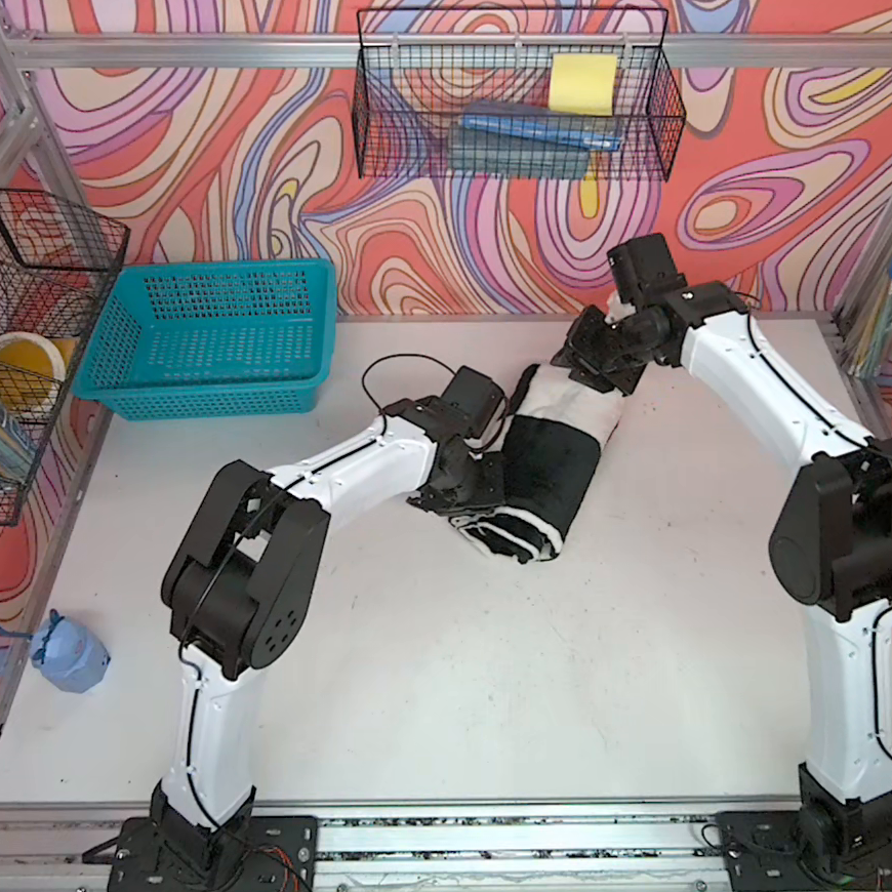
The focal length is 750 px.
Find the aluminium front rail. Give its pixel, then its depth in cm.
(654, 877), 74.1 cm
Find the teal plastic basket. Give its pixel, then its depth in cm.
(254, 347), 119.4 cm
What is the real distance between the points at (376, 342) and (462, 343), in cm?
14.2
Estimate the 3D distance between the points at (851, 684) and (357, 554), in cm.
57.2
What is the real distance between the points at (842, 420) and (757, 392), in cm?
6.7
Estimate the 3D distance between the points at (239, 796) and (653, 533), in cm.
58.9
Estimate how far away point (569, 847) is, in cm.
77.1
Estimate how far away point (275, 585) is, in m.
0.52
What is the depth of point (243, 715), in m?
0.60
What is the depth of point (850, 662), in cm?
60.3
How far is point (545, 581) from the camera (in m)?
0.94
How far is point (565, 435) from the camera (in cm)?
98.1
